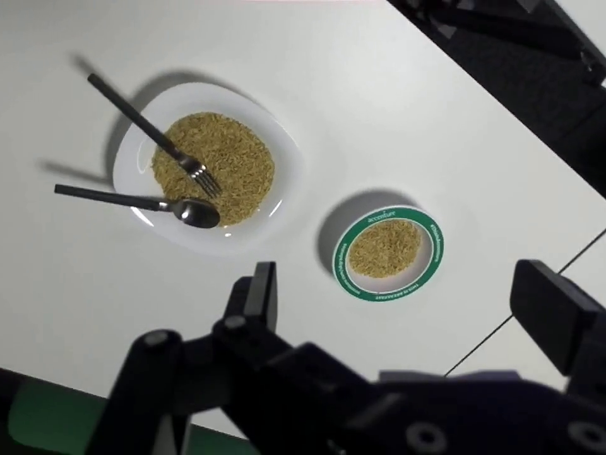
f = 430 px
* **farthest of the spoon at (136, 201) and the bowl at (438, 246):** the bowl
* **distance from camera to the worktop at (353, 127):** 55.7cm
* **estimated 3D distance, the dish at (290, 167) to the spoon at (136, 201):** 19.1cm
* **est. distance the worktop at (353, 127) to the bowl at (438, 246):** 21.2cm
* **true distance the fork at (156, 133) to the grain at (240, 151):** 10.2cm
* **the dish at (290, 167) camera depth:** 54.9cm
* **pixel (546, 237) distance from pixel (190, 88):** 58.9cm
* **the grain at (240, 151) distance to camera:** 54.0cm
